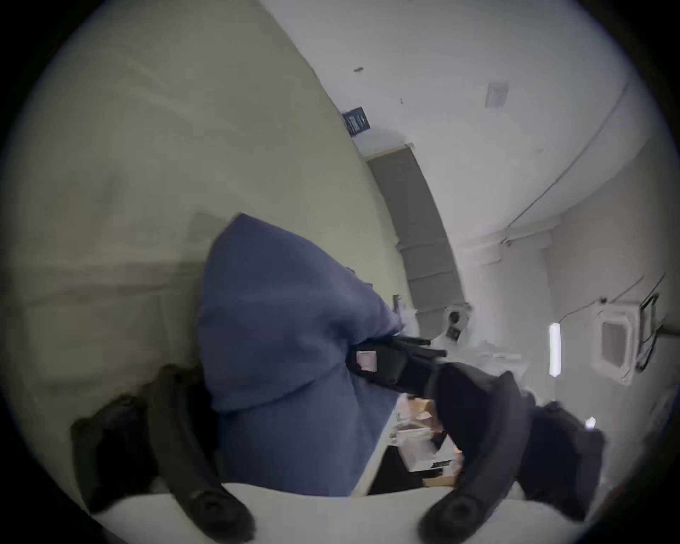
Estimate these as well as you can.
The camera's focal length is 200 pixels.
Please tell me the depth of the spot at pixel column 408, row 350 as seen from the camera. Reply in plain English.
18.1 cm from the camera.

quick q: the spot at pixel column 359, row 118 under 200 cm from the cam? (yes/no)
Yes

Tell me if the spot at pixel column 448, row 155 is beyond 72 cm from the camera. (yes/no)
Yes

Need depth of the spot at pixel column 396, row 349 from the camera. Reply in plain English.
The camera is 18.3 cm from the spot at pixel column 396, row 349.

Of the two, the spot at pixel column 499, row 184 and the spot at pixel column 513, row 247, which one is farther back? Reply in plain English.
Farther: the spot at pixel column 513, row 247

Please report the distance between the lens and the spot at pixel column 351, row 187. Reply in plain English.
It's 45.8 cm away.

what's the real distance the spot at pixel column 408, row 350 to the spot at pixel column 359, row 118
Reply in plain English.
I get 114.4 cm.

